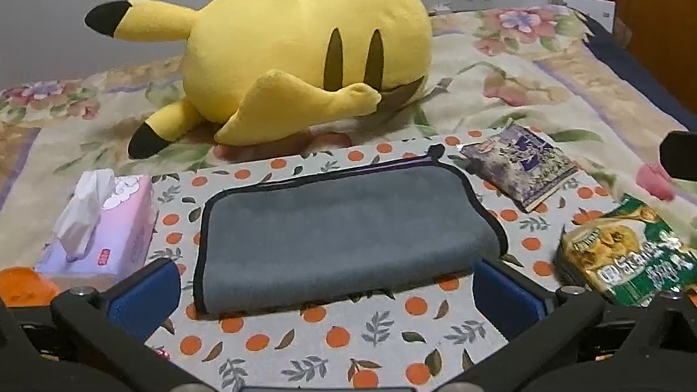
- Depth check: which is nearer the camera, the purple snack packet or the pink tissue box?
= pink tissue box
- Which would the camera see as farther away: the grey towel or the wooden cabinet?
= wooden cabinet
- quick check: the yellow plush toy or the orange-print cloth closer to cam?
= orange-print cloth
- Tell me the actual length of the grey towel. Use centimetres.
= 30.8
